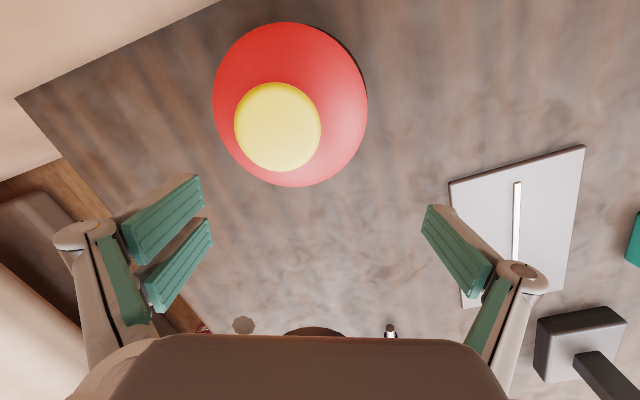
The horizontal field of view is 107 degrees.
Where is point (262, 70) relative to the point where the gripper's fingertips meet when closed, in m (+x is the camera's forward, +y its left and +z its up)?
(0.015, 0.034, 0.089)

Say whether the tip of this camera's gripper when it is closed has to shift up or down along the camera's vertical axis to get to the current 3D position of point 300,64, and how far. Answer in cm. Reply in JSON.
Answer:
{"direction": "up", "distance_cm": 9.1}

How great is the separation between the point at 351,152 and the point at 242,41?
0.325 ft

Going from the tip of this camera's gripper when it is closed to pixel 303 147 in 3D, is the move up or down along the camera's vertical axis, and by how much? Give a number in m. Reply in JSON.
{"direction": "up", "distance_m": 0.035}

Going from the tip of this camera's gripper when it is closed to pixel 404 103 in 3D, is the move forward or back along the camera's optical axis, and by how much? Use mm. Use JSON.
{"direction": "forward", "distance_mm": 105}

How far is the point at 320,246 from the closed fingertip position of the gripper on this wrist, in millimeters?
194

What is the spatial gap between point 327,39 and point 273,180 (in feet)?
0.331

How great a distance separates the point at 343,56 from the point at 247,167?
0.101 meters

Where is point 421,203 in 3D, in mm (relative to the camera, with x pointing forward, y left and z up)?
(287, -123, -4)

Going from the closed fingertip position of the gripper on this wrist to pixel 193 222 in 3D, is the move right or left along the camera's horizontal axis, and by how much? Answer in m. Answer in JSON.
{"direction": "left", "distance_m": 0.065}

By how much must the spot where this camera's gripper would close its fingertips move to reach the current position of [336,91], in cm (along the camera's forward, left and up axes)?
(2.1, -1.3, 7.8)

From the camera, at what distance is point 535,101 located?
0.235 metres

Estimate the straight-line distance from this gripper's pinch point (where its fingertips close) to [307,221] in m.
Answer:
0.170

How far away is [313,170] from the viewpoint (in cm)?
17.9

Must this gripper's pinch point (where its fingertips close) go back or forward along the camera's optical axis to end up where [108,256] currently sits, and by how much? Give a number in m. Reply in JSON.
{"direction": "back", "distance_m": 0.067}

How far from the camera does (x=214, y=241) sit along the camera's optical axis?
31.7 centimetres

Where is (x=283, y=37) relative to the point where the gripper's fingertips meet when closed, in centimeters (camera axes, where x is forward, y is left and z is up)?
(1.0, 2.0, 10.5)

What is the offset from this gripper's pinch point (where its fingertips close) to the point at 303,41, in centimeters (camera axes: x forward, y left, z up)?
(1.1, 0.8, 10.3)

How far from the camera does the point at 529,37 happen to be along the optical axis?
0.693ft

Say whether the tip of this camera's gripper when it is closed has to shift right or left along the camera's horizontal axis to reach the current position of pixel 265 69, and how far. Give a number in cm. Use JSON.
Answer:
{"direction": "left", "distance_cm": 3.2}
